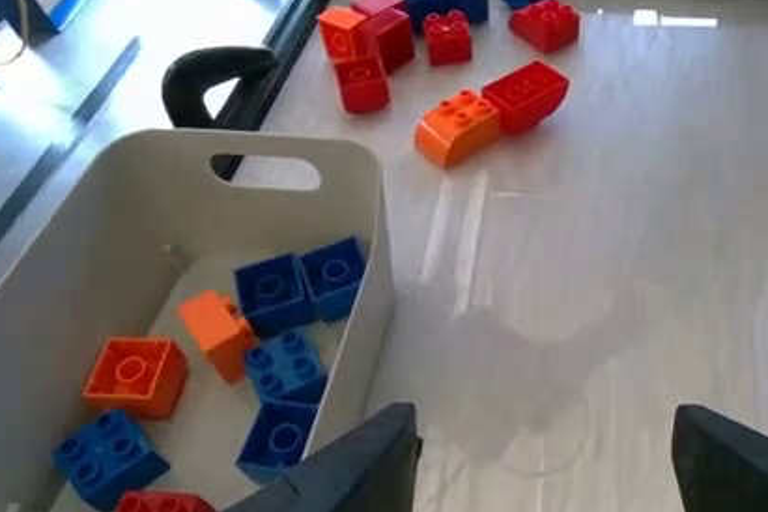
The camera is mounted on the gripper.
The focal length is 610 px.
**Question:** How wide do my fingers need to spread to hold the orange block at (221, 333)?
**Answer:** 2.4cm

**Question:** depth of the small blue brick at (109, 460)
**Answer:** 25.4cm

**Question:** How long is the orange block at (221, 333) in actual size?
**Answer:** 3.8cm

